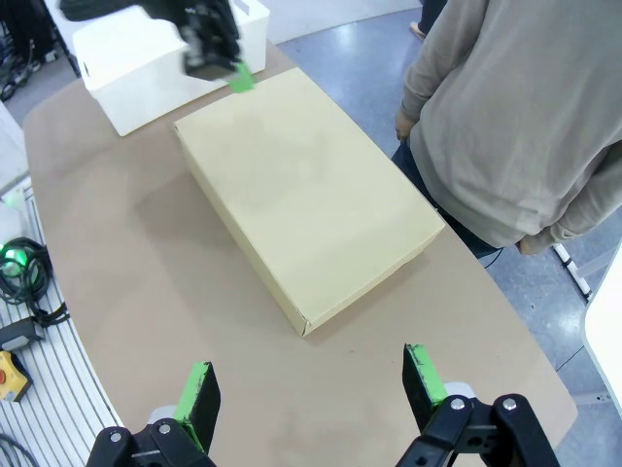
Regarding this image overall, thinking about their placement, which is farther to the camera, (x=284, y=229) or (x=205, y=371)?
(x=284, y=229)

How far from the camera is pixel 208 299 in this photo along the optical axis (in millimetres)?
494

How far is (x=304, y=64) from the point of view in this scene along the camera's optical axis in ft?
6.89

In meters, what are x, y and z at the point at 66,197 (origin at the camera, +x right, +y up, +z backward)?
(-0.447, 0.079, -0.541)

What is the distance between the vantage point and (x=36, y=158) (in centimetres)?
57.1

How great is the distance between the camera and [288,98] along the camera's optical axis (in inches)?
19.36

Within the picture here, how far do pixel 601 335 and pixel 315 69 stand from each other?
2096 mm

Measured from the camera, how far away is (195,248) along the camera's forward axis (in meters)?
0.52

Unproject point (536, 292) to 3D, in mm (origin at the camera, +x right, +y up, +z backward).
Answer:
(1095, -248, -1460)

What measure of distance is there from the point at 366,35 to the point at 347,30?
0.486ft

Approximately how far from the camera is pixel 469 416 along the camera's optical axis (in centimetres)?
9.0

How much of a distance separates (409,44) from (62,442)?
2860mm

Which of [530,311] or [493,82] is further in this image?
[530,311]

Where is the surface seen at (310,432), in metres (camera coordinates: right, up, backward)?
(0.000, -0.258, -0.431)

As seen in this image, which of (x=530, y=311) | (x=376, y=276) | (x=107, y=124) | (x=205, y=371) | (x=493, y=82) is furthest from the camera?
(x=530, y=311)

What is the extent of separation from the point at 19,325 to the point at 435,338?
0.77 meters

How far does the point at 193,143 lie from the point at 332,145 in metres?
0.19

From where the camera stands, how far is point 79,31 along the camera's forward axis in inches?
20.92

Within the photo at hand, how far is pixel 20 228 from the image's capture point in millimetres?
623

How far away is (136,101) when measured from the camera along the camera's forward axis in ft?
1.79

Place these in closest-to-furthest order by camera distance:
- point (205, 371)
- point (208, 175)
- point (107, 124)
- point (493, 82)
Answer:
point (205, 371), point (208, 175), point (493, 82), point (107, 124)

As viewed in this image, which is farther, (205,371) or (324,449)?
(324,449)

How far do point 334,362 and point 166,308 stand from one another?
25.3cm
